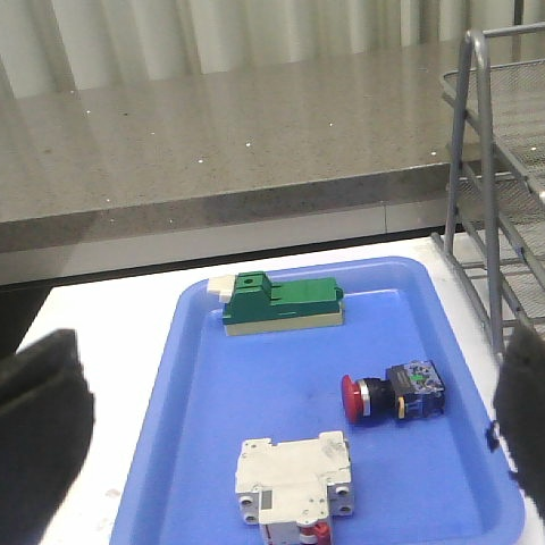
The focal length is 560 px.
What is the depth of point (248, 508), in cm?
36.7
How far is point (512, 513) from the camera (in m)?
0.334
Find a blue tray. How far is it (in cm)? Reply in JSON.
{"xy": [432, 485], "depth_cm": 38.7}
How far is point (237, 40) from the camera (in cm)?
115.4
